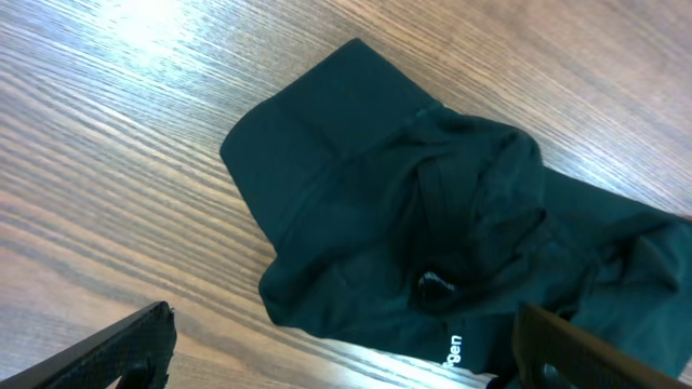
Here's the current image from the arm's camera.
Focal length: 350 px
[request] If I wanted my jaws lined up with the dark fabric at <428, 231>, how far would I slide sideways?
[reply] Roughly 54 millimeters right.
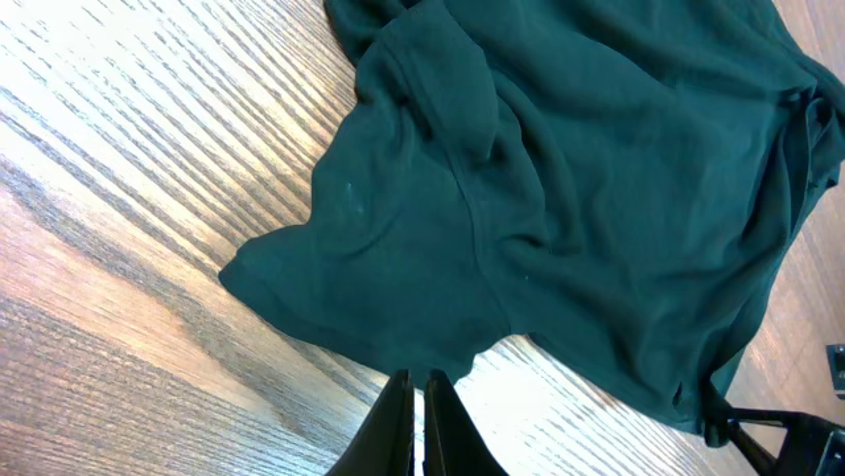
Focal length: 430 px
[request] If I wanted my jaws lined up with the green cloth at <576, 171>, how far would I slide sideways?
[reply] Roughly 101 millimeters right.
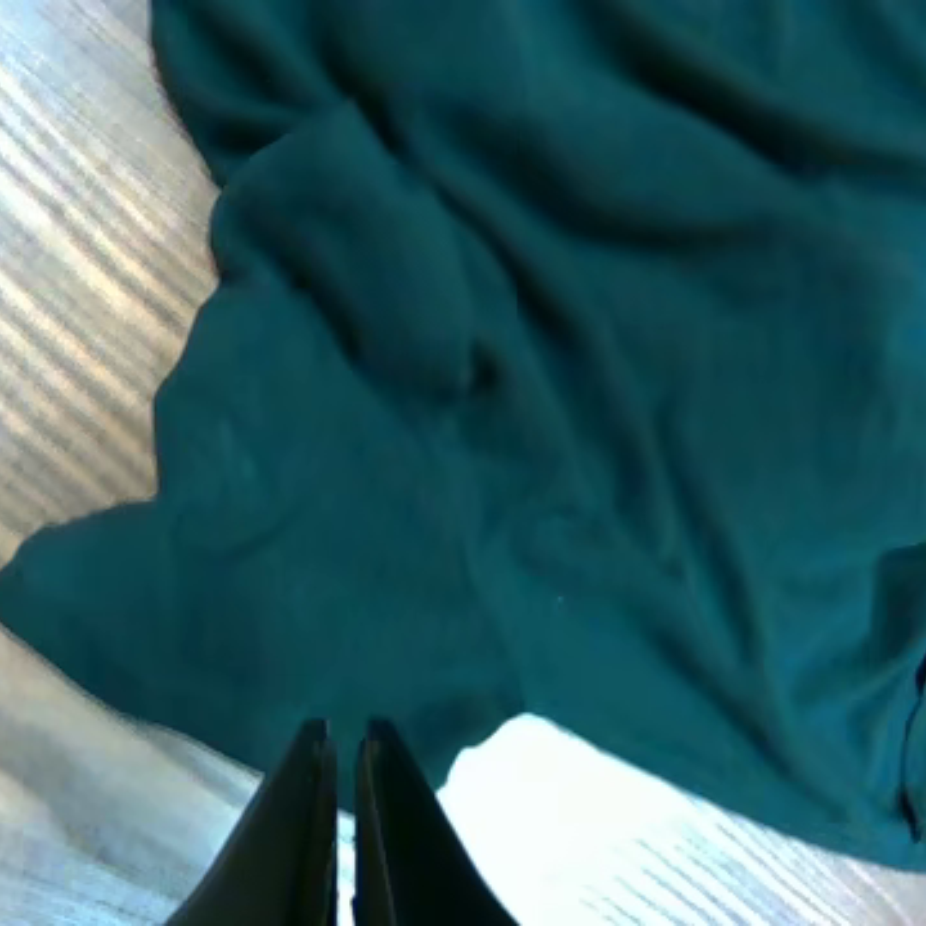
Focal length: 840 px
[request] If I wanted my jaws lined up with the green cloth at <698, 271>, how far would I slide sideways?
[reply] Roughly 128 millimeters right.
